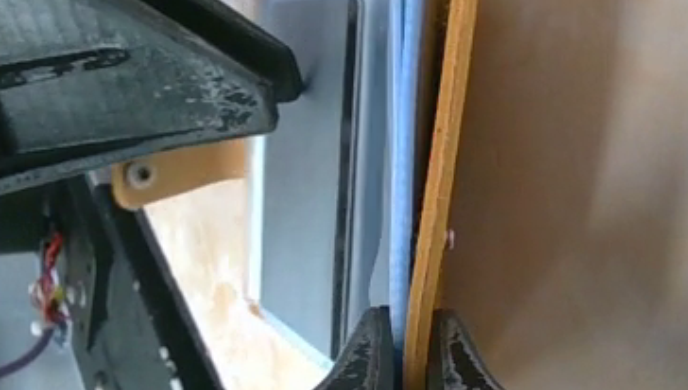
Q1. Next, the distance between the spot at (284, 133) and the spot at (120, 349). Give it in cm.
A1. 25

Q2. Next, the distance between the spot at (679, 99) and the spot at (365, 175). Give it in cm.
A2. 8

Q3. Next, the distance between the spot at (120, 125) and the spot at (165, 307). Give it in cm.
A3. 20

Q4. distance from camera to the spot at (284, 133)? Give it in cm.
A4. 22

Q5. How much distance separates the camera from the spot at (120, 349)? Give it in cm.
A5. 43

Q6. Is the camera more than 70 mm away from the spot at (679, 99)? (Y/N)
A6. Y.

